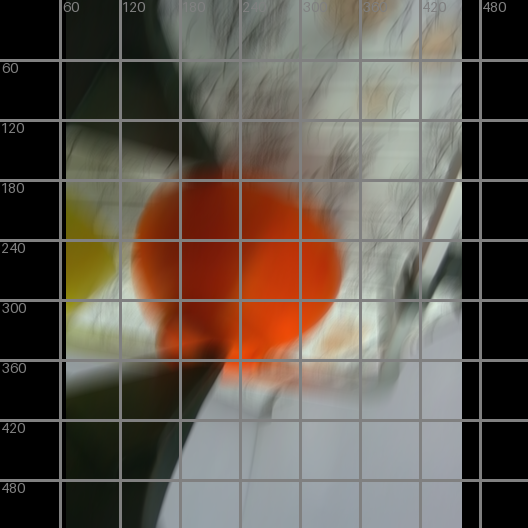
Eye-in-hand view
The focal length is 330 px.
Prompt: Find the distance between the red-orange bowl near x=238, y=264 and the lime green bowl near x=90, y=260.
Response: 4.2 inches

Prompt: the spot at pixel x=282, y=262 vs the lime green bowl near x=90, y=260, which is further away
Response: The lime green bowl near x=90, y=260

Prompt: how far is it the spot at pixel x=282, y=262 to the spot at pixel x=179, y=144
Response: 2.2 inches

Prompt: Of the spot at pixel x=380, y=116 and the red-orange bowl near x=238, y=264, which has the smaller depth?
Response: The red-orange bowl near x=238, y=264

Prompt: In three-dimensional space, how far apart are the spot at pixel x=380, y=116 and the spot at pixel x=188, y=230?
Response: 4.1 inches

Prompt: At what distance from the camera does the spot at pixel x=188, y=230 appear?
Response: 5.0 inches

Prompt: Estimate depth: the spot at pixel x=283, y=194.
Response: 5.3 inches

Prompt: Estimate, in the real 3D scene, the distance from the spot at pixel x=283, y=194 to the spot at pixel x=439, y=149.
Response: 3.4 inches

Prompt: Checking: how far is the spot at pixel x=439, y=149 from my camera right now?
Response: 6.2 inches

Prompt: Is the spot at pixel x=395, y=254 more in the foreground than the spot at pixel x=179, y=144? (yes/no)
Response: No

